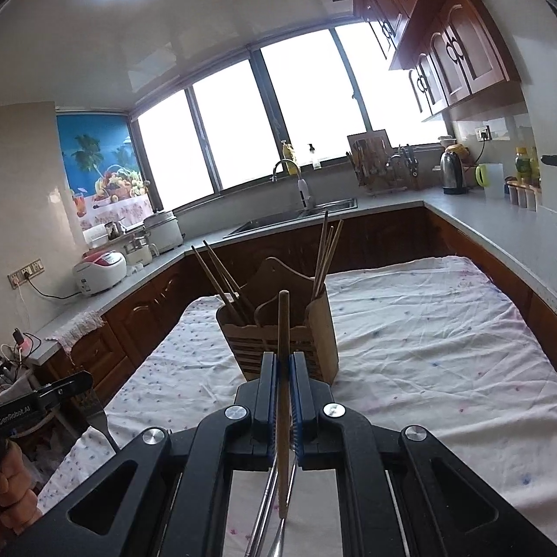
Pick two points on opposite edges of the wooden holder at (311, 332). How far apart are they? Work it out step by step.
Actual size ≈ 15.5 cm
Edge pixels: (223, 334), (330, 315)
Size in pixels = √((330 − 223)² + (334 − 315)²) = 109 px
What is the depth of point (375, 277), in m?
0.613
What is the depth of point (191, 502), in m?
0.041
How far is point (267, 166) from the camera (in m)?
1.955
